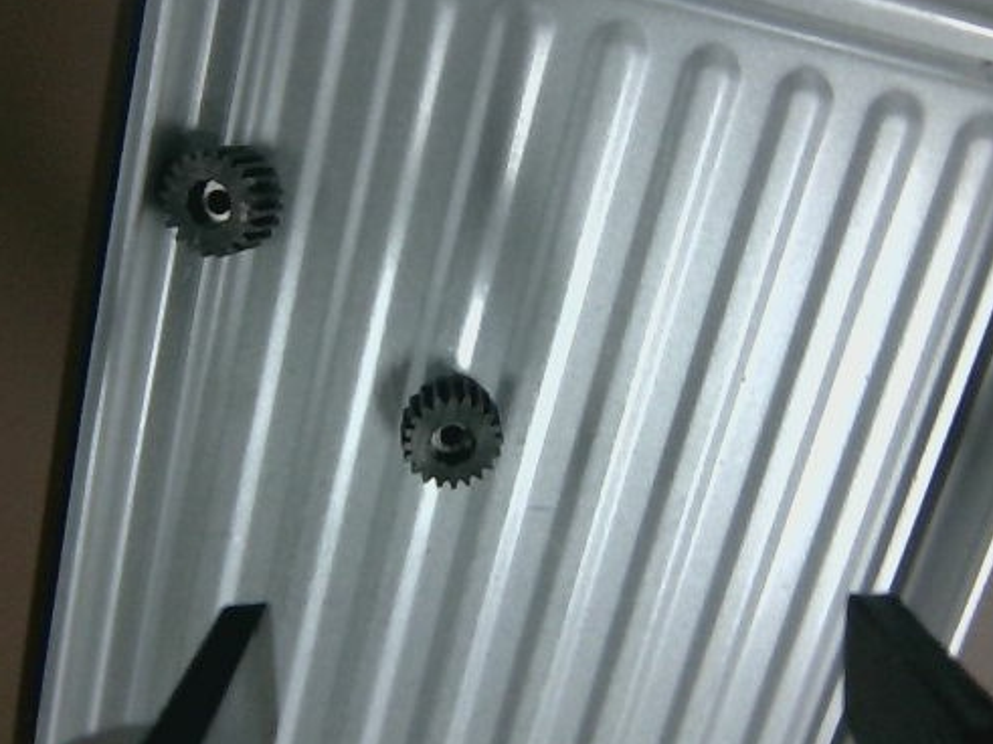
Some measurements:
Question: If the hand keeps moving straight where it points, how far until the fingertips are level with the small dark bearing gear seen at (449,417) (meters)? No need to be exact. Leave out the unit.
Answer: 0.04

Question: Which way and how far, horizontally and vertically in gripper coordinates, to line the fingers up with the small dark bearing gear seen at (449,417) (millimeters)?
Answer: left 19 and up 25

